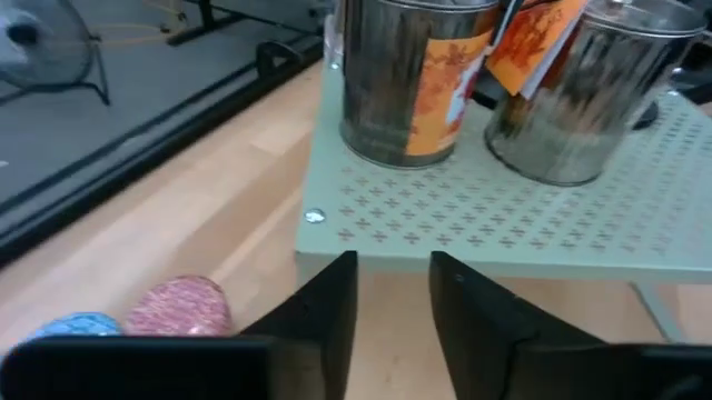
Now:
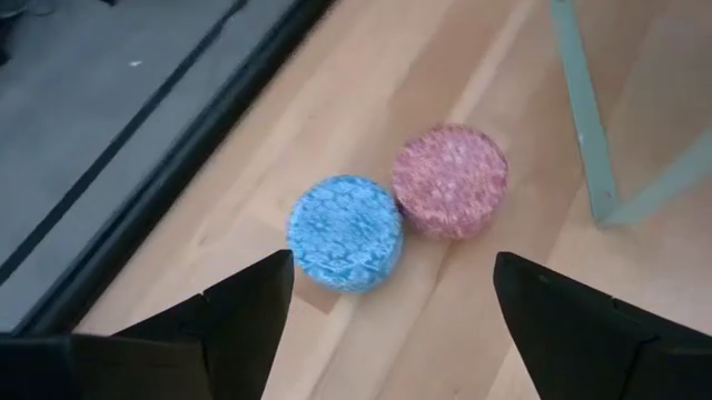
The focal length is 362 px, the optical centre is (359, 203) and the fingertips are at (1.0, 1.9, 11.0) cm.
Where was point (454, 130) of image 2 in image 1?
[195, 281]
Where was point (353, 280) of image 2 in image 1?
out of view
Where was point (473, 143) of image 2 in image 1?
[206, 293]
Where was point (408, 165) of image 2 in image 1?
[147, 306]
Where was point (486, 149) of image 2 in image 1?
[215, 298]
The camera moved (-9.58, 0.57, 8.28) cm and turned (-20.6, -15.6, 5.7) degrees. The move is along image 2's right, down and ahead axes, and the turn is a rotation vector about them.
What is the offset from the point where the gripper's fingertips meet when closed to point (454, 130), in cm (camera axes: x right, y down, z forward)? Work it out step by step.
Same point in image 1: (195, 281)
Lens distortion: small
Corrected for the turn = (195, 281) rotated by (20.6, 15.6, -5.7) degrees = (307, 158)
Parallax in x = 307 - 454 = -147 px
Pixels from centre = 307 - 359 = -52 px
Depth = (focal length * move right - pixels from centre * move ahead) / parallax = (362 * (-9.58) - (-52) * 8.28) / (-147) = (-3467.96 - (-430.56)) / (-147) = -3037.4 / (-147) = 20.7 cm
Right of the camera = (x - centre x) * depth / focal length = (454 - 359) * 20.7 / 362 = 5.4 cm
Down from the camera = (y - centre y) * depth / focal length = (130 - 203) * 20.7 / 362 = -4.2 cm
From the fingertips = (right, down, depth) - fingertips = (5.4, -4.2, 20.7) - (1.0, 1.9, 11.0) = (4.4, -6.1, 9.7) cm
If I closed now, would that point be between the fingertips? no
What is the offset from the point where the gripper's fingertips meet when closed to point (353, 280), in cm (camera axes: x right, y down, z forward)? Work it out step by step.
Same point in image 1: out of view, so can't triangulate
Estimated depth: about 18.2 cm
Right of the camera = (x - centre x) * depth / focal length = (353 - 359) * 18.2 / 362 = -0.3 cm
Down from the camera = (y - centre y) * depth / focal length = (280 - 203) * 18.2 / 362 = 3.9 cm
From the fingertips = (right, down, depth) - fingertips = (-0.3, 3.9, 18.2) - (1.0, 1.9, 11.0) = (-1.3, 2.0, 7.2) cm
If I closed now, would that point be between the fingertips? no
